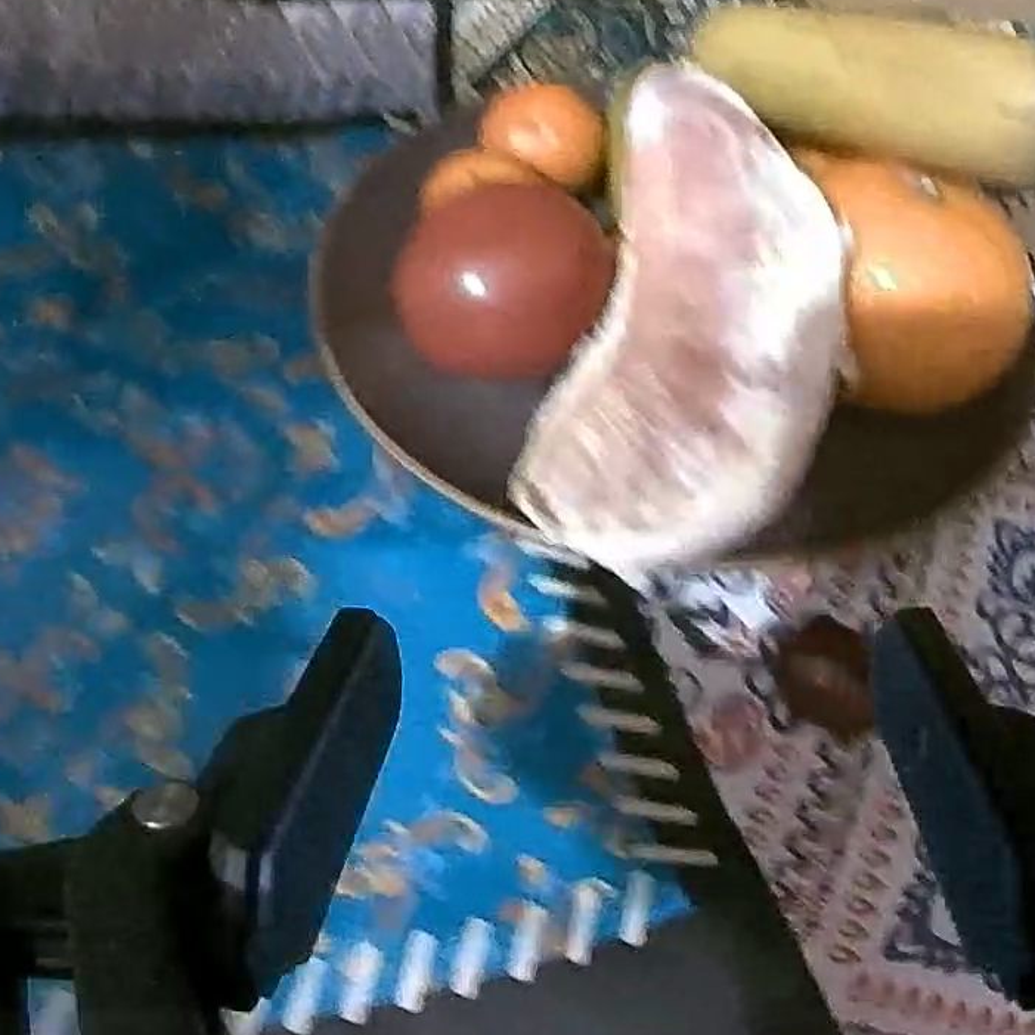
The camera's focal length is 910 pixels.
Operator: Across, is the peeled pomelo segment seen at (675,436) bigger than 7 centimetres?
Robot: nope
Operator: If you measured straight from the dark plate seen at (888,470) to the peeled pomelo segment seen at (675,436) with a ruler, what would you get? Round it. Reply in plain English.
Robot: I'd say 7 centimetres.
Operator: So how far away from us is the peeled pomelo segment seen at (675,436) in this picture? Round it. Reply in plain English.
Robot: It's about 16 centimetres away.
